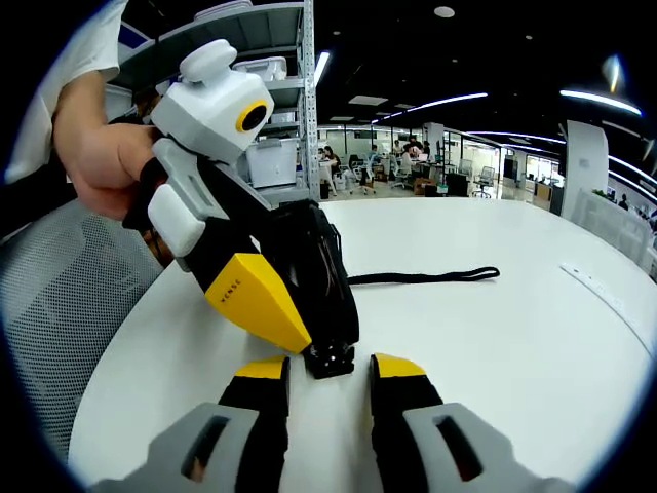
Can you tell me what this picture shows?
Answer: A hand holds a black, white and yellow gripper-like device over a white table, in front of another gripper's two yellow-tipped jaws, with shelves and an open office in the background.
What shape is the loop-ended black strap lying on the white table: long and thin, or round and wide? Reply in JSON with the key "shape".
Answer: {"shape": "long and thin"}
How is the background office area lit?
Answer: It is lit by bright white strip lights on a dark ceiling.
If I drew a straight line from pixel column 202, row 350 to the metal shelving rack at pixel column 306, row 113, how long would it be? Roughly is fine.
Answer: Approx. 968mm
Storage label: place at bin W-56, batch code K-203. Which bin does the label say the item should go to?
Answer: Bin W-56
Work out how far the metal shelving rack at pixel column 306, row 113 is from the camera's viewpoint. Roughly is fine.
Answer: Approx. 804mm
